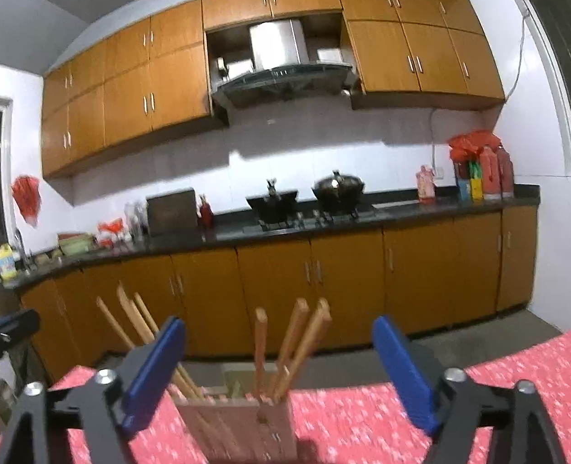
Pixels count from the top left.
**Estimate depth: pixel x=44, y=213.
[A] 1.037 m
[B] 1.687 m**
B

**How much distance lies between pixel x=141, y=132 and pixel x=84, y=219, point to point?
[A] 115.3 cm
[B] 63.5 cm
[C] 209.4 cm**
A

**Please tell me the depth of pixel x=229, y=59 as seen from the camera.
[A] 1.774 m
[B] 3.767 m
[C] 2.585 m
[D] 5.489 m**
A

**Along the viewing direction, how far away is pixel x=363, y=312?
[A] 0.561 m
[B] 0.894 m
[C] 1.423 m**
C

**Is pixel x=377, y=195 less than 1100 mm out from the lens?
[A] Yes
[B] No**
B

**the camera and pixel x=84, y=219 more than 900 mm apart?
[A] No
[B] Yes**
B

